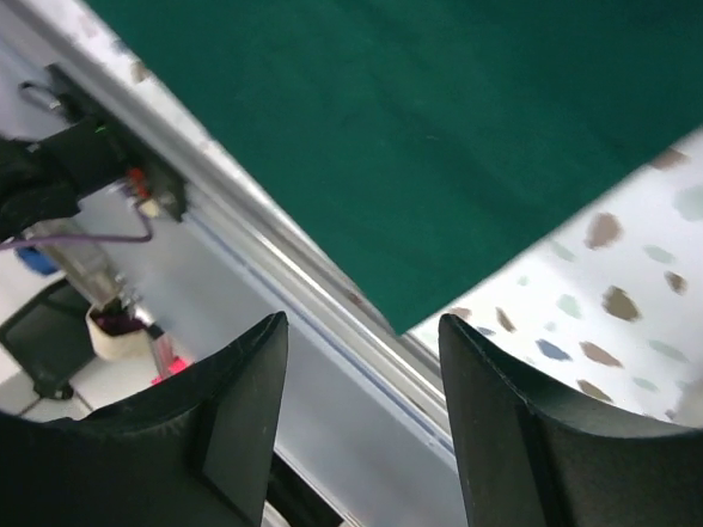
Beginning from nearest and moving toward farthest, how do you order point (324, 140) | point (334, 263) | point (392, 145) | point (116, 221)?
point (392, 145) < point (324, 140) < point (334, 263) < point (116, 221)

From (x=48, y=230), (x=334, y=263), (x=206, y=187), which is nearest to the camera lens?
(x=334, y=263)

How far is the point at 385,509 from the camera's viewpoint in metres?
0.634

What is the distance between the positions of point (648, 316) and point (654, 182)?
69 millimetres

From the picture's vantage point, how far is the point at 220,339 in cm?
67.0

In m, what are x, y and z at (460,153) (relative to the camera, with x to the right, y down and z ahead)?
(0.052, -0.052, 0.220)

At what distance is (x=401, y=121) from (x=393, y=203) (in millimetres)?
54

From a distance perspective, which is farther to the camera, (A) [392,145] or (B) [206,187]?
(B) [206,187]

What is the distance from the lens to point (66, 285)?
7.605 feet

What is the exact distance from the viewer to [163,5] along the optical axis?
11.97 inches

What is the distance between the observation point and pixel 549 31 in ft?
0.538

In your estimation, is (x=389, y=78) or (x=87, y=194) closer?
(x=389, y=78)

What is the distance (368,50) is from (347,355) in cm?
28.3

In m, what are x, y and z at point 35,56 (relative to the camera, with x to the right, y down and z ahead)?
(-0.338, -0.221, 0.508)

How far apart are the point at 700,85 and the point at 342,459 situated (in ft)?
1.946

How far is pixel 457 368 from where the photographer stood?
12.0cm

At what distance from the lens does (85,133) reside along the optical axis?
1.449ft

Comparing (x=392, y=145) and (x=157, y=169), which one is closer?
(x=392, y=145)

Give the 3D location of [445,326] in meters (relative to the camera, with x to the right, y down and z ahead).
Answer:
(0.028, 0.019, 0.138)

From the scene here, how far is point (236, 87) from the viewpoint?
30.5 centimetres

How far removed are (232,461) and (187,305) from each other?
623mm

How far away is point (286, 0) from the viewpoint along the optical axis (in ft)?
0.772

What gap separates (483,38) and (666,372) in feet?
0.582
